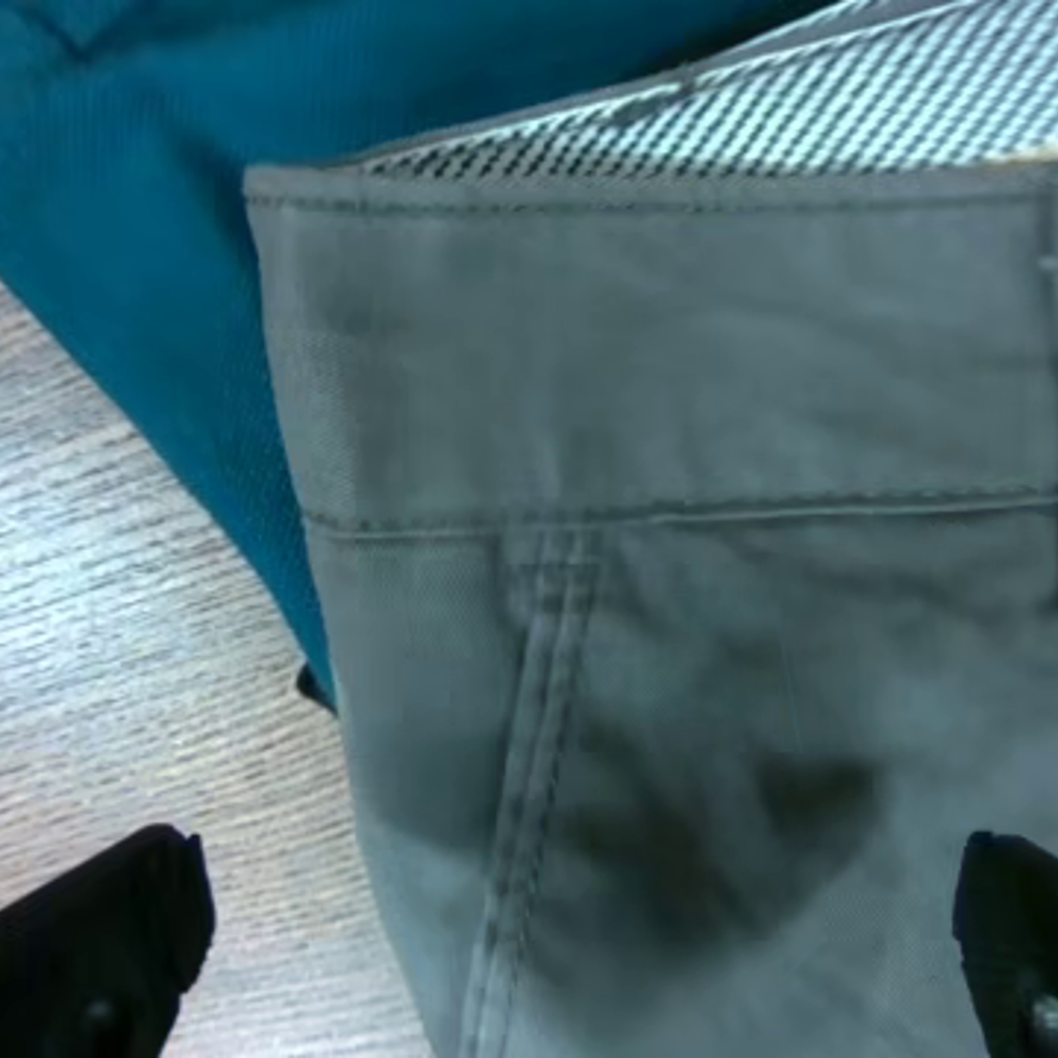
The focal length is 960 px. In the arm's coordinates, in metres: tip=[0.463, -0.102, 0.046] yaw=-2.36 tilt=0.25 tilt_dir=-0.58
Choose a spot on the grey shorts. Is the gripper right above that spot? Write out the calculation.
Grey shorts: pixel (906, 509)
Spot straight below the gripper: (590, 783)
Error right in the picture ≈ 0.035 m
Error up in the picture ≈ 0.034 m
Picture right, in the arm's axes = (cos(yaw), sin(yaw)) = (cos(-2.36), sin(-2.36)) = (-0.710, -0.704)
Picture up, in the arm's axes = (-sin(yaw), cos(yaw)) = (0.704, -0.710)
Move = error right × picture right + error up × picture up = 0.035 × (-0.710, -0.704) + 0.034 × (0.704, -0.710) = (-0.001, -0.049) m
Goal = tip + move = (0.463, -0.102) + (-0.001, -0.049) = (0.462, -0.151) m
Distance to move = √((-0.001)² + (-0.049)²) = 0.049 m
Lined up (within 0.02 m)? 0.049 ≥ 0.02, so no
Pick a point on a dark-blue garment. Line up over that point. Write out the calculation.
Dark-blue garment: pixel (110, 107)
Spot straight below the gripper: (590, 783)
Error right in the picture ≈ -0.068 m
Error up in the picture ≈ 0.083 m
Picture right, in the arm's axes = (cos(yaw), sin(yaw)) = (cos(-2.36), sin(-2.36)) = (-0.710, -0.704)
Picture up, in the arm's axes = (-sin(yaw), cos(yaw)) = (0.704, -0.710)
Move = error right × picture right + error up × picture up = -0.068 × (-0.710, -0.704) + 0.083 × (0.704, -0.710) = (0.107, -0.011) m
Goal = tip + move = (0.463, -0.102) + (0.107, -0.011) = (0.570, -0.113) m
Distance to move = √(0.107² + (-0.011)²) = 0.108 m
Lined up to begin with (within 0.02 m)? 0.108 ≥ 0.02, so no
